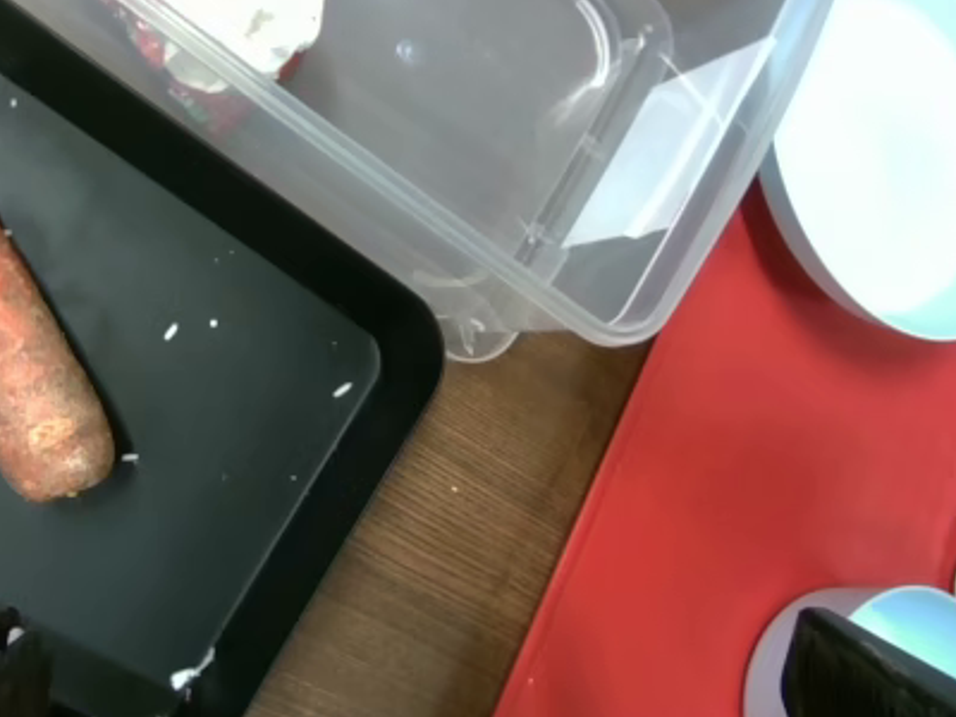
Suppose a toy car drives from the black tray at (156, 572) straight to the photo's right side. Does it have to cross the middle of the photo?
yes
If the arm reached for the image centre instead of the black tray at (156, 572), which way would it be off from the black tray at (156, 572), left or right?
right
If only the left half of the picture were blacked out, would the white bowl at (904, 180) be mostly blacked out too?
no
